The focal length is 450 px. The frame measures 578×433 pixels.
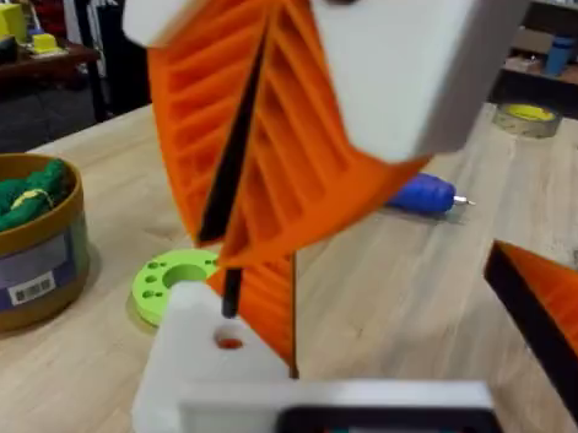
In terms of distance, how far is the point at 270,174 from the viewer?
0.398 feet

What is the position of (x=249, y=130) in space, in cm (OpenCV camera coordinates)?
(-1.1, -2.5, 13.0)

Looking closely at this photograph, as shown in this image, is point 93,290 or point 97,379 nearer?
point 97,379

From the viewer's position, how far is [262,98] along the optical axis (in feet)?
0.383

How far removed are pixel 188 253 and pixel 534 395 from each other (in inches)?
12.04

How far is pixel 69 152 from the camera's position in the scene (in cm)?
63.1

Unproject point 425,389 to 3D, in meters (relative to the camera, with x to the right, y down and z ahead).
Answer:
(0.031, 0.040, 0.102)

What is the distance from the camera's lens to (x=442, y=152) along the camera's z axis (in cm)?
9.8

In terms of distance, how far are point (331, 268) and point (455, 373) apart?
0.149 metres

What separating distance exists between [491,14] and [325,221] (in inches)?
2.22

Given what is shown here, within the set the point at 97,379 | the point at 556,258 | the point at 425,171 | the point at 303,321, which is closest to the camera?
the point at 97,379

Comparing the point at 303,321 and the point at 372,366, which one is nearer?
the point at 372,366

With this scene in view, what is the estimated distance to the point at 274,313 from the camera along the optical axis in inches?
4.65

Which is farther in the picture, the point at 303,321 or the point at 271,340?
the point at 303,321

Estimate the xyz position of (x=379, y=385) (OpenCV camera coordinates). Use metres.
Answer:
(0.021, 0.039, 0.103)

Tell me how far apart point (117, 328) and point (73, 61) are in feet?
4.336

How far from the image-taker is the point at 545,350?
131mm

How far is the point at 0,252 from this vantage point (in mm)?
307

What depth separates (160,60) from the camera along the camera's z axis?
5.47 inches

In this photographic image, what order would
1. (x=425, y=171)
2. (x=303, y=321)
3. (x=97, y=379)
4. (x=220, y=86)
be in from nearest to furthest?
(x=220, y=86) → (x=97, y=379) → (x=303, y=321) → (x=425, y=171)

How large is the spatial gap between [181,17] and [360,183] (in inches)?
2.79

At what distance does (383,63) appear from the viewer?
89 mm

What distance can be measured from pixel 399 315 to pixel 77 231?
0.918 ft
